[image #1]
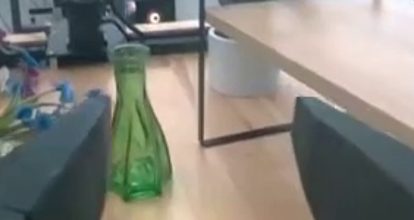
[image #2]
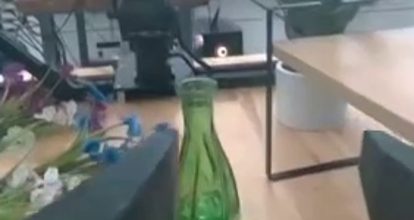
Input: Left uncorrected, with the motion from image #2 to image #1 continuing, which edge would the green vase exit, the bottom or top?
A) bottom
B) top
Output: B
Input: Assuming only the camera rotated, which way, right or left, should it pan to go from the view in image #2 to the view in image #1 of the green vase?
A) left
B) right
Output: B
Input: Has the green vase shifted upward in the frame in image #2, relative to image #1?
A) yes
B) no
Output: B
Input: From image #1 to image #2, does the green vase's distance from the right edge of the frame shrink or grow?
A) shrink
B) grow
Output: A
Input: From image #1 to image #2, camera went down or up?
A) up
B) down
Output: A
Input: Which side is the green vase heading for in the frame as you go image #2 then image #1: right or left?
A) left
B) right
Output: A
